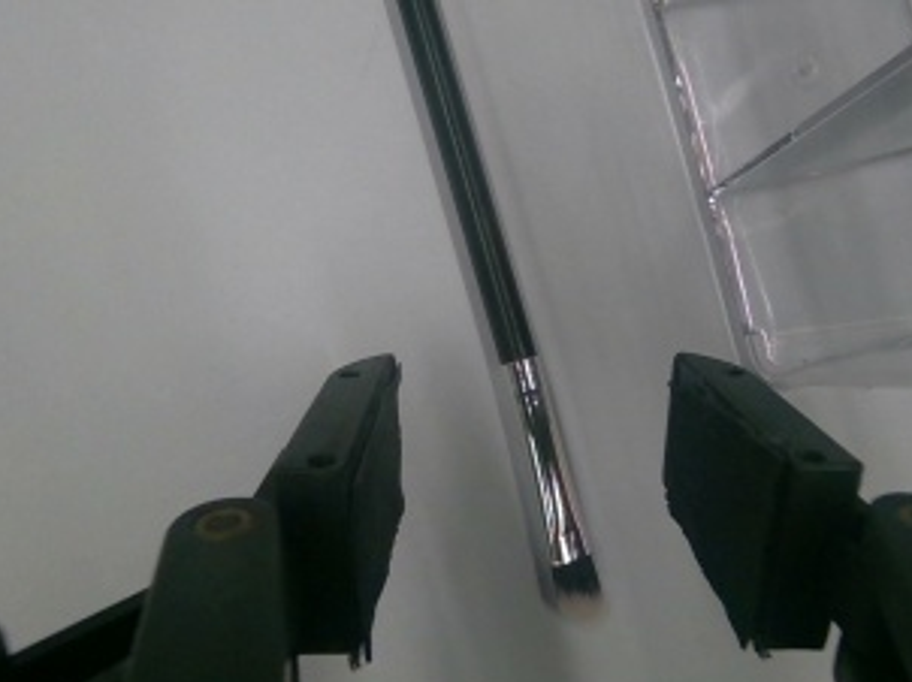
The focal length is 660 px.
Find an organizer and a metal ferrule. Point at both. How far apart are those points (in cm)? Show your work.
Organizer: pixel (898, 122), depth ≈ 14.0 cm
Metal ferrule: pixel (569, 547), depth ≈ 13.3 cm
Difference across the image ≈ 11.5 cm
Depth difference = 14.0 - 13.3 = 0.7 cm
Total distance = sqrt(difference across the image^2 + depth difference^2) = sqrt(11.5^2 + 0.7^2) = 11.5 cm
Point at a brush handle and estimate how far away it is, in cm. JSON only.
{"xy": [427, 52], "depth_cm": 13.0}
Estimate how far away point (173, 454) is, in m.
0.130
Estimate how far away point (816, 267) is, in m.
0.138
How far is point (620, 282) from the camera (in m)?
0.137
